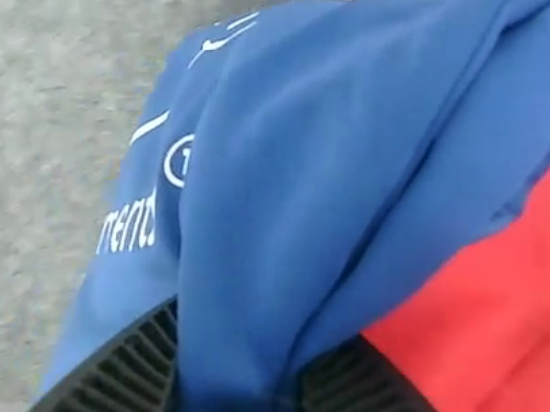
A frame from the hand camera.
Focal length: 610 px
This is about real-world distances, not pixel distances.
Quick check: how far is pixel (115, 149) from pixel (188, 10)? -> Just about 7.4 cm.
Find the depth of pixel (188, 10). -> Roughly 28.7 cm from the viewpoint.
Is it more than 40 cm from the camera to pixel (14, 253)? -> no
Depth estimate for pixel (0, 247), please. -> 29.4 cm, roughly.
